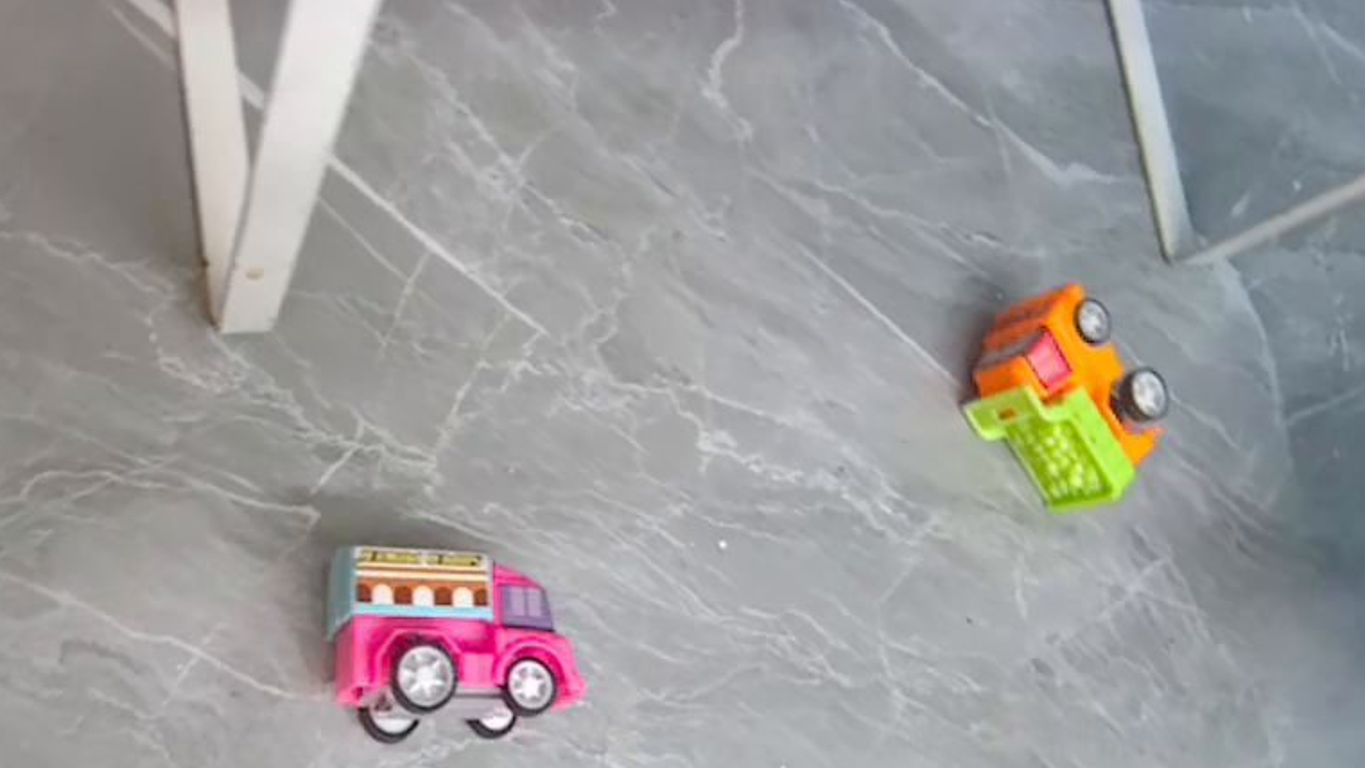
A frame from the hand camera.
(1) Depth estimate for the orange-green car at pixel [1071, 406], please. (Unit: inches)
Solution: 12.0 inches
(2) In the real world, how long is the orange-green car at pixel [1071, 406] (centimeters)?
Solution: 5.0 centimeters
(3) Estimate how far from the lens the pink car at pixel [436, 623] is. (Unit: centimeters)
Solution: 24.1 centimeters
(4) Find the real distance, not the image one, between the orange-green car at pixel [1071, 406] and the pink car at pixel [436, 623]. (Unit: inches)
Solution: 6.9 inches
